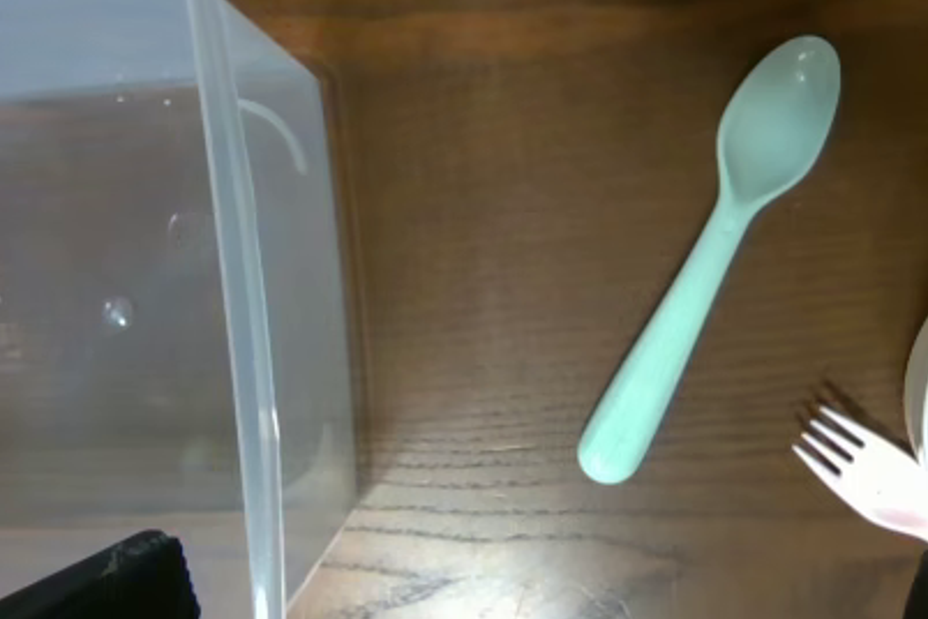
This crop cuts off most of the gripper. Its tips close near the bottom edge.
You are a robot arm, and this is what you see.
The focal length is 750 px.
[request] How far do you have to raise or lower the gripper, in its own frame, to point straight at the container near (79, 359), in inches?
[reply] 2.2 down
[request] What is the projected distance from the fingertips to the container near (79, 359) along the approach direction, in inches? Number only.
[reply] 7.0
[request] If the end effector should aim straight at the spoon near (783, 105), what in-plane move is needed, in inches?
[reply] 3.1 right, then 1.5 up
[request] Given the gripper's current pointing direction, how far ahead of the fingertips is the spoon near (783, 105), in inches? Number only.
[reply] 7.0
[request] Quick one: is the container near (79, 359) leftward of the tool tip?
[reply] Yes
